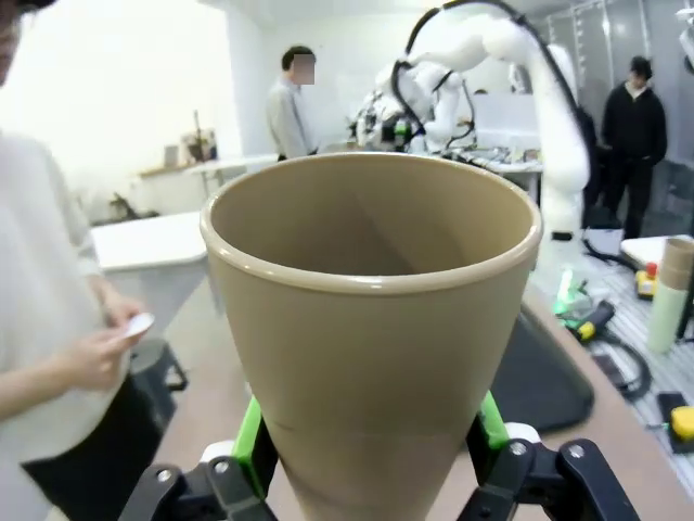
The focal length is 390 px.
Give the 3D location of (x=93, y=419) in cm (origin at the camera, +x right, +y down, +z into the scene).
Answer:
(-40.1, 24.2, 50.5)

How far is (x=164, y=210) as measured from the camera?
4259mm

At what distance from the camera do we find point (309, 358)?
70mm

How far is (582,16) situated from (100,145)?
18.634 ft

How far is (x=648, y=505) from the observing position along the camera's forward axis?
0.26 meters

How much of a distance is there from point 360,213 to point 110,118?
198.17 inches

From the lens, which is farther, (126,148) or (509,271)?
(126,148)

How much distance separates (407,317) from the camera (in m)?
0.06

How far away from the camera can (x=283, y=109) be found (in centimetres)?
232.6

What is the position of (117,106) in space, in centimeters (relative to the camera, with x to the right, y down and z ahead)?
(-270.5, -188.6, 386.2)

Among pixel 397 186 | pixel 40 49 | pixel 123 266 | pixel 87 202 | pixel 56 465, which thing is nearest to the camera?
pixel 397 186

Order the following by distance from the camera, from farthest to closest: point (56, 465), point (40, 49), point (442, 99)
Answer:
1. point (40, 49)
2. point (442, 99)
3. point (56, 465)

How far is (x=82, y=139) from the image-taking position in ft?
13.04

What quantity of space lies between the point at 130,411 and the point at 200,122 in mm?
3972

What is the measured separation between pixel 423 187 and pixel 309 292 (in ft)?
0.23

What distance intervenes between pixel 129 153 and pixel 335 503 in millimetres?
4947

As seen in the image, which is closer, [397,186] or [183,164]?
[397,186]

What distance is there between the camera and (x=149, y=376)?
138.5 centimetres

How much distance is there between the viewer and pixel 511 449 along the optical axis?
3.60 inches

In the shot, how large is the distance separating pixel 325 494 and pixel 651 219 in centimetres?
403.8

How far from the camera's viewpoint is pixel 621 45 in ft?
8.63

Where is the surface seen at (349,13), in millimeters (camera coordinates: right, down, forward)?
(38, -3142, 4226)
